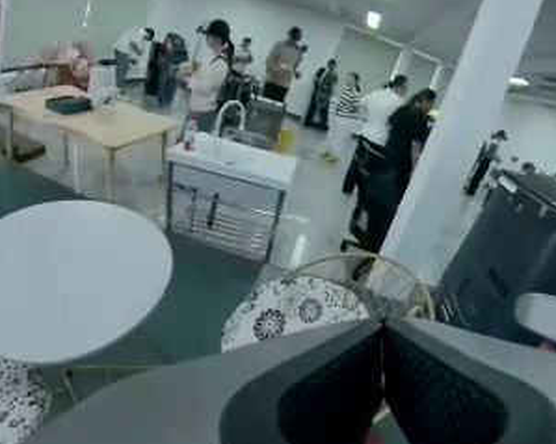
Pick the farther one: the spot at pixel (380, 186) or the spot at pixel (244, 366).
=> The spot at pixel (380, 186).
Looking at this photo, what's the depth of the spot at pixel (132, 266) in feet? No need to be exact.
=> 2 feet.
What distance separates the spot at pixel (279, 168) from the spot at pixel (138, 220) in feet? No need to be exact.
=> 3 feet.
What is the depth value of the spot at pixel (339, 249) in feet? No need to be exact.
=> 8 feet.
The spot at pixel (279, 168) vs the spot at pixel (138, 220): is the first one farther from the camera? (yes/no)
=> Yes.
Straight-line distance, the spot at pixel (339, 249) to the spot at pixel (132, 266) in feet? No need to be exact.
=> 6 feet.
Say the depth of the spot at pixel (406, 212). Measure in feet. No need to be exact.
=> 5 feet.
